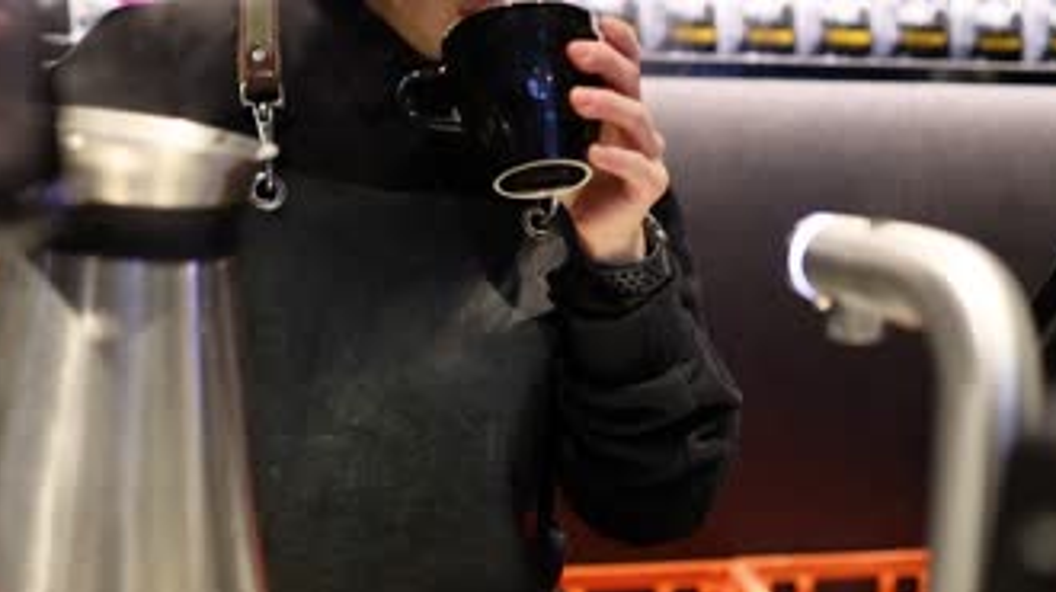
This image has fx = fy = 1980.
Length of the straight line joining the metal pitcher at (123, 449) and the thermos lid at (155, 161)? 0.120 meters
What is the longest dimension of the thermos lid at (155, 161)? 0.080 meters
